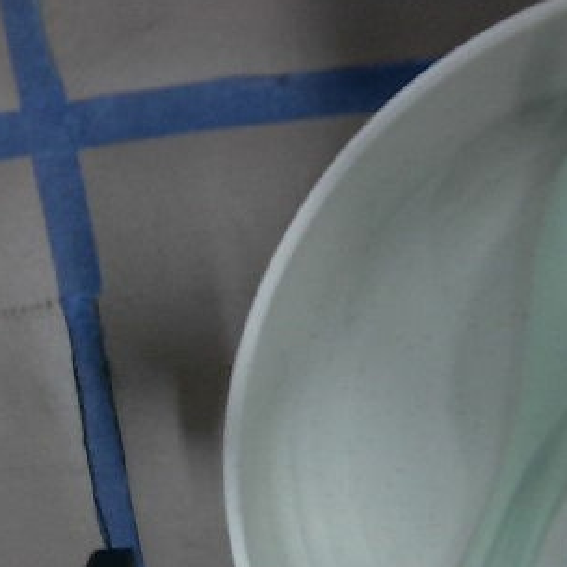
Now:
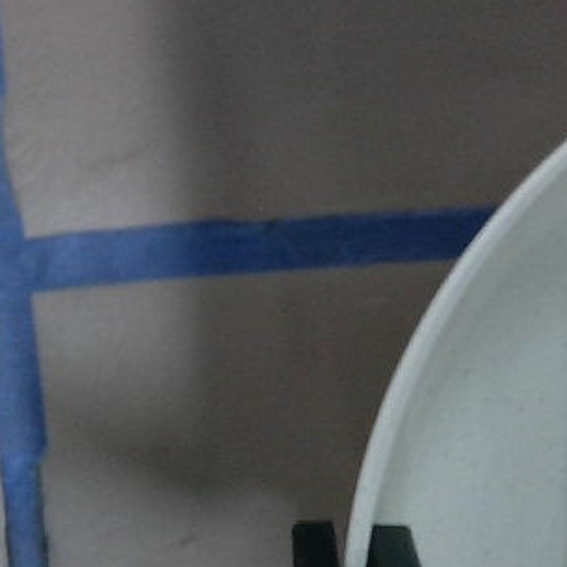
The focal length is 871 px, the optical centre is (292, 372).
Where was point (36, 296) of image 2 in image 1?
[81, 152]
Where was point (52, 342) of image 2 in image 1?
[98, 193]
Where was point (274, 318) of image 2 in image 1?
[289, 164]
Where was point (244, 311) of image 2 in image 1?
[262, 158]
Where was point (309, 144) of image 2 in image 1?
[312, 0]
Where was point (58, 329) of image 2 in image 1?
[102, 182]
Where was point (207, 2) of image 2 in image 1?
out of view
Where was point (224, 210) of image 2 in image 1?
[239, 67]
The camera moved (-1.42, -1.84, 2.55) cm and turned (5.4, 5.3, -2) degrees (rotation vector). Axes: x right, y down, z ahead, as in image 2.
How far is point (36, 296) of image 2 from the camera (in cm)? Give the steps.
Same point in image 1: (81, 152)
Lens distortion: small
Corrected for the turn = (81, 152) rotated by (-5.4, -5.3, 2) degrees = (5, 224)
Disparity in y = 224 - 296 = -72 px
Pixels from centre = 224 - 372 = -148 px
Depth = (focal length × move down - pixels from centre × move ahead) / disparity = (871 × (-1.84) - (-148) × 2.55) / (-72) = (-1602.64 - (-377.4)) / (-72) = -1225.24 / (-72) = 17.0 cm
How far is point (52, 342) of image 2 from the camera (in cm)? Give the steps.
Same point in image 1: (98, 193)
Lens distortion: small
Corrected for the turn = (98, 193) rotated by (-5.4, -5.3, 2) degrees = (20, 266)
Disparity in y = 266 - 342 = -76 px
Pixels from centre = 266 - 372 = -106 px
Depth = (focal length × move down - pixels from centre × move ahead) / disparity = (871 × (-1.84) - (-106) × 2.55) / (-76) = (-1602.64 - (-270.3)) / (-76) = -1332.34 / (-76) = 17.5 cm
